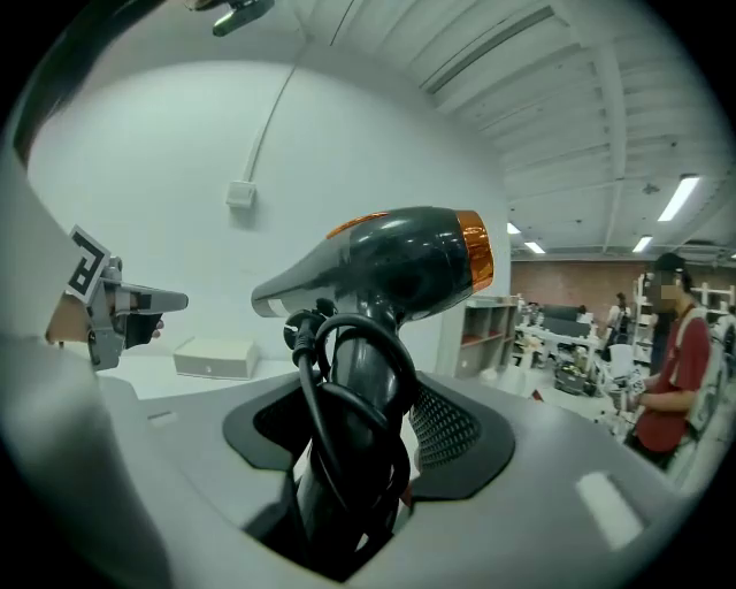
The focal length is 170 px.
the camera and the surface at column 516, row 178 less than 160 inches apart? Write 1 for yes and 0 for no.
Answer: 1
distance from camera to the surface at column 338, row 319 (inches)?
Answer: The depth is 3.8 inches.
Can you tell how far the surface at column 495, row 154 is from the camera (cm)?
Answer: Somewhere near 127.4 centimetres.
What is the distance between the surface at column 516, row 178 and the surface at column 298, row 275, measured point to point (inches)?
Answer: roughly 115.6 inches
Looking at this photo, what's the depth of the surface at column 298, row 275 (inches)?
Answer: I'd say 5.0 inches.
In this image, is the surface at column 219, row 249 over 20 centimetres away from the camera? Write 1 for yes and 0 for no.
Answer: 1
